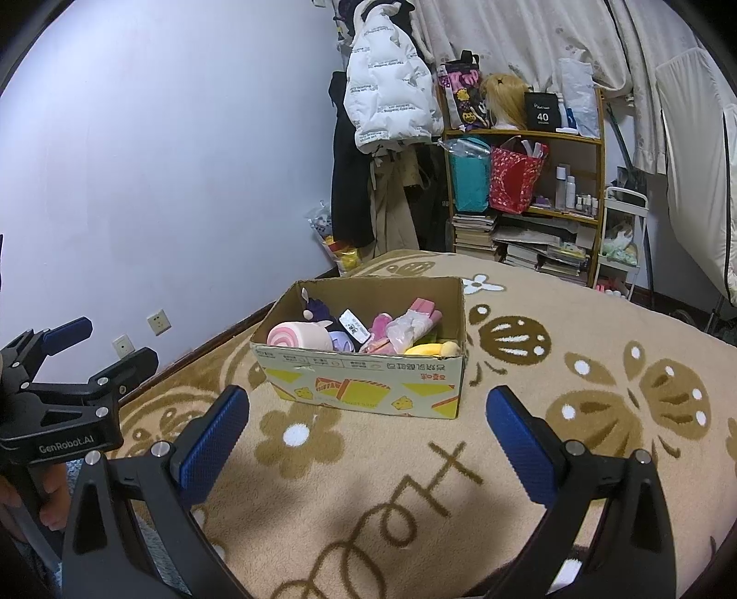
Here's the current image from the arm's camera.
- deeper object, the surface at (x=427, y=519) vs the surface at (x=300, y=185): the surface at (x=300, y=185)
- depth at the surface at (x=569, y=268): 39.5 in
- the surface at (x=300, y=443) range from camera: 12.2 in
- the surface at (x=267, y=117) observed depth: 40.8 in
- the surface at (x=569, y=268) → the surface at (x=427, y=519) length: 47.1 in
